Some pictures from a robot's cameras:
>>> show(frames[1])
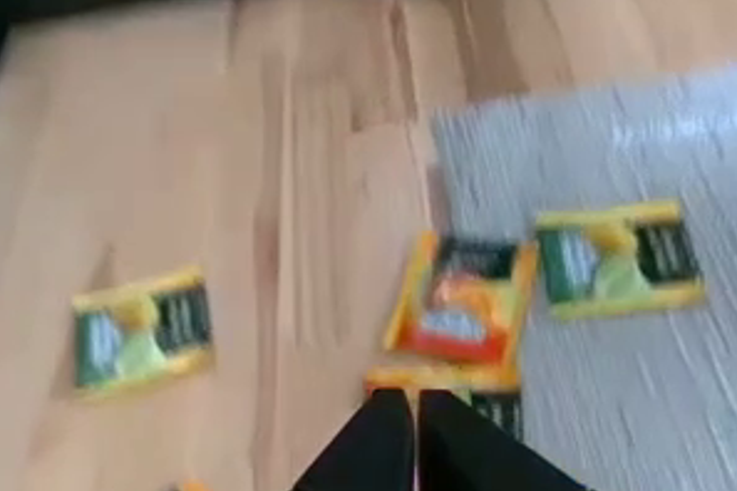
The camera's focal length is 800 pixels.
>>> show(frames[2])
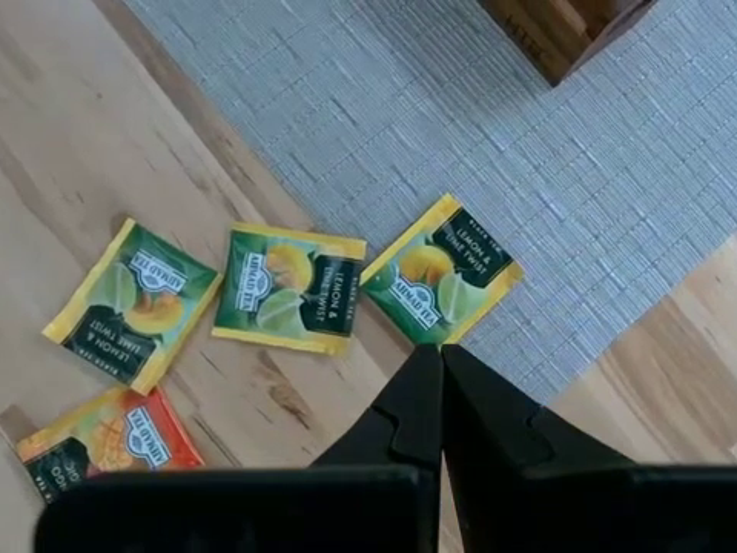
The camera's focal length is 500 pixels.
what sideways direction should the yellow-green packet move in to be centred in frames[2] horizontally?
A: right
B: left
A
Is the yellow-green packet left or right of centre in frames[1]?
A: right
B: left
A
